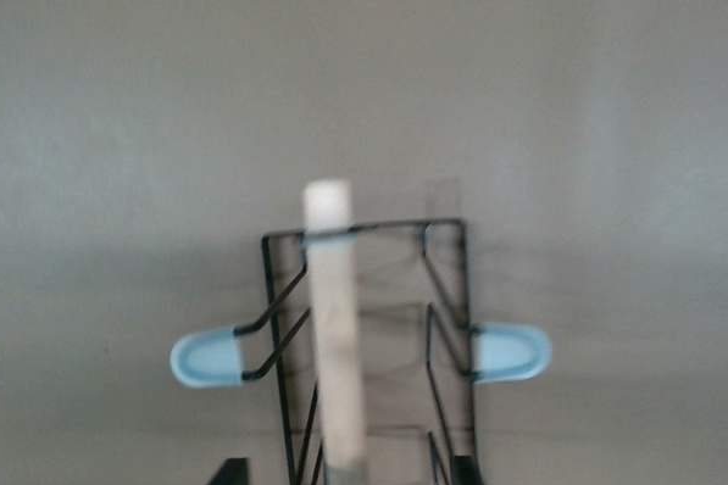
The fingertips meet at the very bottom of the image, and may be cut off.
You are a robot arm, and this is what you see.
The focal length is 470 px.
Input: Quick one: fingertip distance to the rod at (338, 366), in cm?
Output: 4.2 cm
